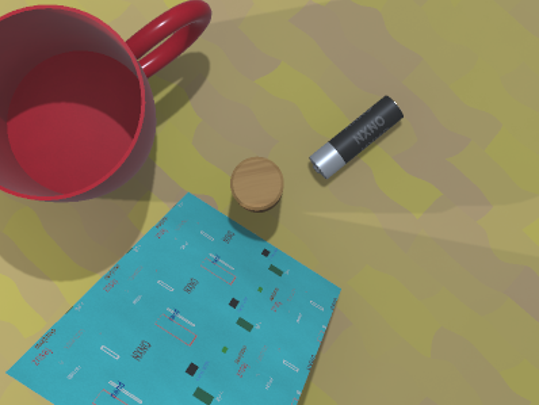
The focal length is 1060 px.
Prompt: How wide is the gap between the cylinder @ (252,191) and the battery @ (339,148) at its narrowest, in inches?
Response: 0.6 inches.

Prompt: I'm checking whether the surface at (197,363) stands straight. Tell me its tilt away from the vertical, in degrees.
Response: 22 degrees.

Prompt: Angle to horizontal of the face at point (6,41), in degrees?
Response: 88 degrees.

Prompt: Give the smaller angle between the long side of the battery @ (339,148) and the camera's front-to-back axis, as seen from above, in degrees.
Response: 55 degrees.

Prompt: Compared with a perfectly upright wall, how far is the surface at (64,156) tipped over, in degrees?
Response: 90 degrees.

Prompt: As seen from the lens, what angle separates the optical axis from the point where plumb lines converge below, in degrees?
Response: 2 degrees.

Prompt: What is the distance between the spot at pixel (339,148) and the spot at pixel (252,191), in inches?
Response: 2.1 inches.

